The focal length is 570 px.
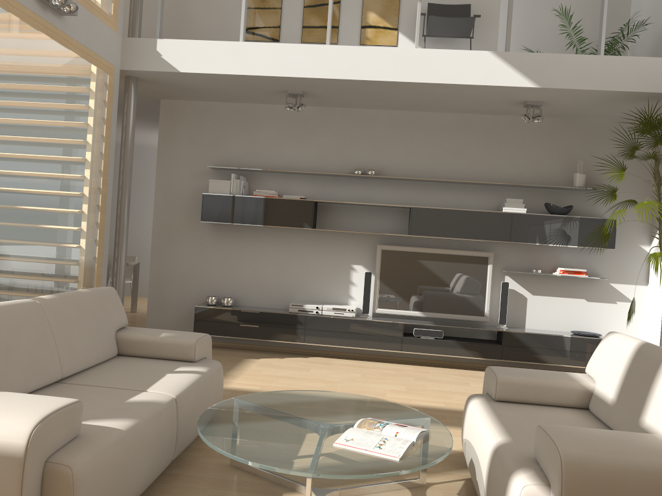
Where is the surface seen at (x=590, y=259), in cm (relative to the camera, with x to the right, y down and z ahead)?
(272, 12, 601)

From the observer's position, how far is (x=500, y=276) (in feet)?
20.0

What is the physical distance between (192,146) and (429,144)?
261cm

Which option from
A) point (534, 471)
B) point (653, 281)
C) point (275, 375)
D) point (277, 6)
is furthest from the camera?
point (277, 6)

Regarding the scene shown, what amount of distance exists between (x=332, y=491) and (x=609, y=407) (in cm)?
141

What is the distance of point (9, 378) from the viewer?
8.37 feet

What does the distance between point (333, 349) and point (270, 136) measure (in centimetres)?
243

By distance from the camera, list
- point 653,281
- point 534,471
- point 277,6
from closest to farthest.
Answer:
point 534,471
point 653,281
point 277,6

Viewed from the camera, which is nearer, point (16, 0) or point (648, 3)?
point (16, 0)

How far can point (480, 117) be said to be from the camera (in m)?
6.11

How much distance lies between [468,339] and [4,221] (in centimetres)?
439

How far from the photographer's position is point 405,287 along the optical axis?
20.0 ft

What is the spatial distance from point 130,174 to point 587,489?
4.82 m

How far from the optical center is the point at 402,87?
5274mm

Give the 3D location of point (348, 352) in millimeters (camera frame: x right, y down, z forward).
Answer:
(193, 1143, 6237)

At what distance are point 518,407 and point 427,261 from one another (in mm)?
3104

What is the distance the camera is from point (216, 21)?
6358 millimetres

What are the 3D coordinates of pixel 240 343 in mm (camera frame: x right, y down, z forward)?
(-1000, 1057, 6356)

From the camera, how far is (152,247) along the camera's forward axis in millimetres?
6438

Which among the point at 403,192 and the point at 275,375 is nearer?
the point at 275,375

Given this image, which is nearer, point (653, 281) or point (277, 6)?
point (653, 281)

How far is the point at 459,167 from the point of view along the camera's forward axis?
20.1 ft

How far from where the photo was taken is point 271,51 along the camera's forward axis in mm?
5192
